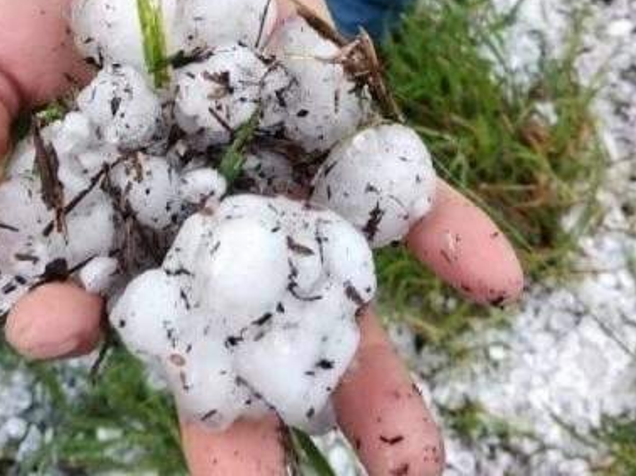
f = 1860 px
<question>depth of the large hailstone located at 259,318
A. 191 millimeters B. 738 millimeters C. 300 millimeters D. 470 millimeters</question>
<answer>D</answer>
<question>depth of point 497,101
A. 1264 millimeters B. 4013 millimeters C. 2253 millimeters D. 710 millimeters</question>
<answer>D</answer>
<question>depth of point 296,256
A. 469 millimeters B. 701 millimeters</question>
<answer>A</answer>
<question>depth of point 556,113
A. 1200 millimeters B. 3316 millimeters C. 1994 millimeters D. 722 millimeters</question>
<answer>D</answer>
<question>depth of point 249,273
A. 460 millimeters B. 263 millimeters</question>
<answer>A</answer>
